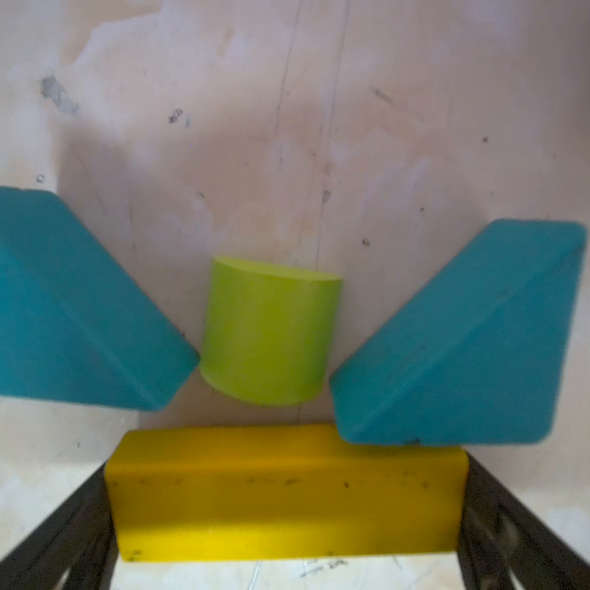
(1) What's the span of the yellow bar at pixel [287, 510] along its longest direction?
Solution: roughly 8.9 cm
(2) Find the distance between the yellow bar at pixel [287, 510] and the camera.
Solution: roughly 8.2 cm
